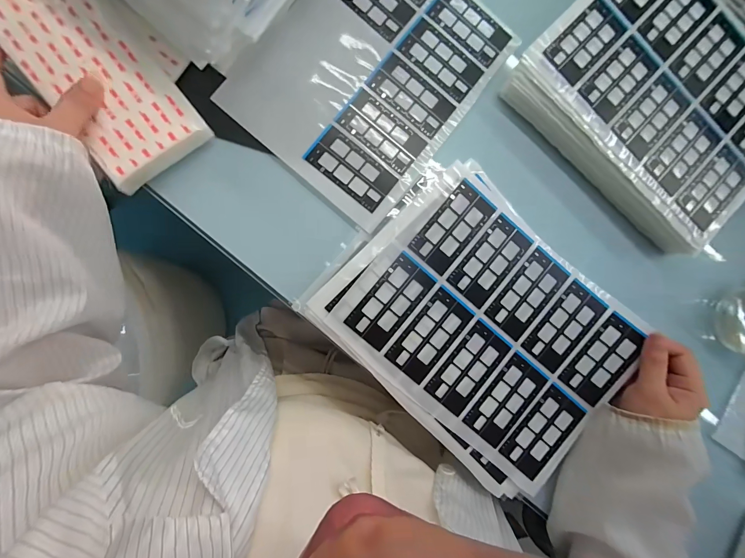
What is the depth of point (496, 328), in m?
0.303
